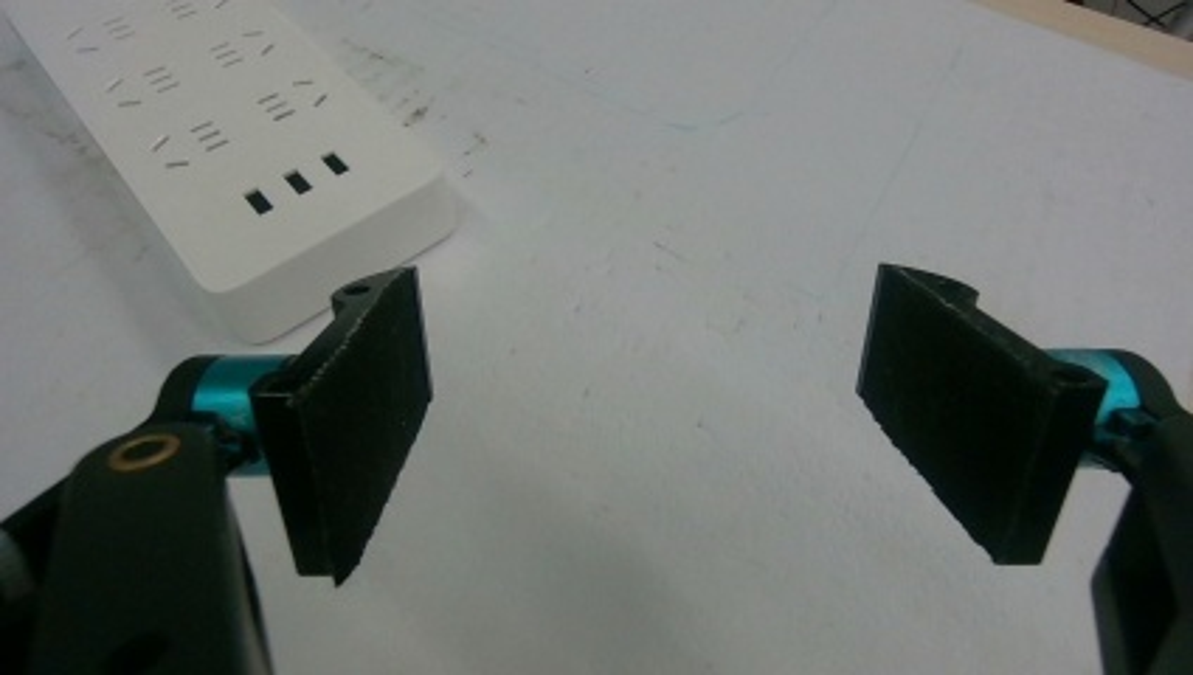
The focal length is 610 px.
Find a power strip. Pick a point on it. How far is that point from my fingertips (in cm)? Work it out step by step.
Where the fingertips would meet: at (643, 383), depth ≈ 11.2 cm
Power strip: at (291, 189), depth ≈ 20.1 cm
Forward = object depth - fingertip depth = 20.1 - 11.2 = 8.9 cm
Right of the fingertips ≈ -10.9 cm
Down from the fingertips ≈ -5.8 cm
Straight-line distance = √(forward² + right² + down²) = √(8.9² + (-10.9)² + (-5.8)²) = 15.2 cm
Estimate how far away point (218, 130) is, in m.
0.22
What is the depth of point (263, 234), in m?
0.19
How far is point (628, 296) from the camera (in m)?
0.22
